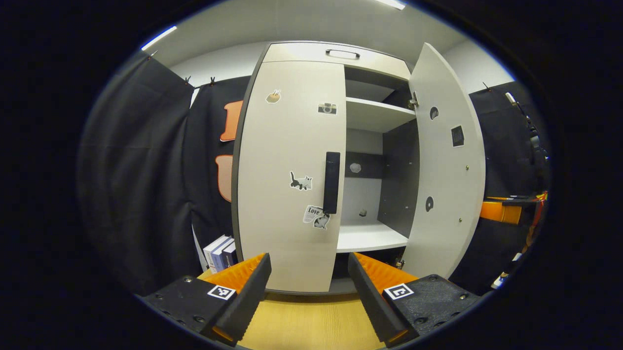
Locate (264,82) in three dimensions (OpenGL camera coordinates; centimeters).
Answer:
(-14.0, 31.9, -38.3)

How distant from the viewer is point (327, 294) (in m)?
0.390

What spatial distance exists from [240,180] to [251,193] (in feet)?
0.153

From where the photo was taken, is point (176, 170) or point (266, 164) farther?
point (176, 170)

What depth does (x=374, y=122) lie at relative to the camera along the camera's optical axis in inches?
22.23

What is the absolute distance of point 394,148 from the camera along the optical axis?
59.4 cm

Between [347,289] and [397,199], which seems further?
[397,199]

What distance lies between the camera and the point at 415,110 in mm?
404

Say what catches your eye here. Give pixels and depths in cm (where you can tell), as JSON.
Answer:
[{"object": "pale double-door shoe cabinet", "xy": [311, 52]}, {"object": "dark vertical handle", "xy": [331, 182], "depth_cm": 34.8}, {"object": "shelves", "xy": [371, 235], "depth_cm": 49.8}]

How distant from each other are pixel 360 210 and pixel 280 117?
58.6 cm

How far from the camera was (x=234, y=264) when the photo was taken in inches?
16.32

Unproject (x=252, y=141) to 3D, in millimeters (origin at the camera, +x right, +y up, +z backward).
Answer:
(-151, 98, -380)

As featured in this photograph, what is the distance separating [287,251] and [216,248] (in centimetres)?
29.2

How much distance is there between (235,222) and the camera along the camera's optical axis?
1.233ft

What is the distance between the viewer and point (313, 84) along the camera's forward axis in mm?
390

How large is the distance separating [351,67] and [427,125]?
327mm

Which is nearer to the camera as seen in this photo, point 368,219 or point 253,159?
point 253,159

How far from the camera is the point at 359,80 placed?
48.5cm
